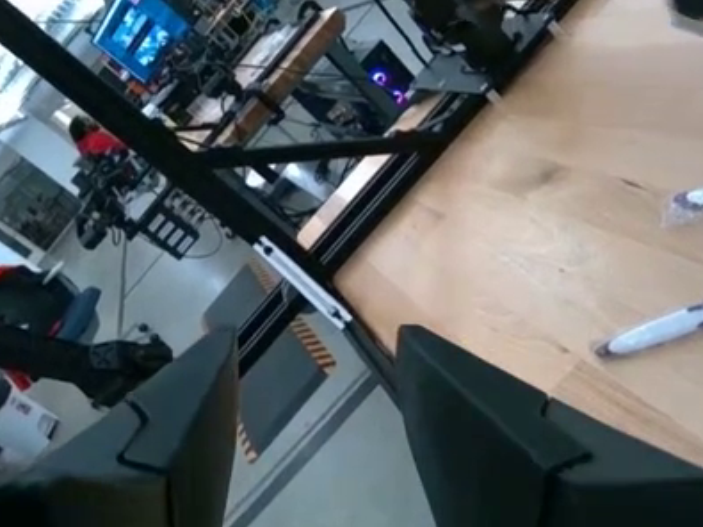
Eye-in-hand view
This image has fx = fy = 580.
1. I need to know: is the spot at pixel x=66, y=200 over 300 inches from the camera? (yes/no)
No.
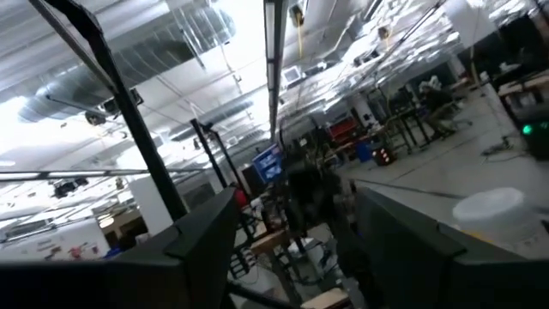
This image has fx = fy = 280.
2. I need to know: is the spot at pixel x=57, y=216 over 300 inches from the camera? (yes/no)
No.
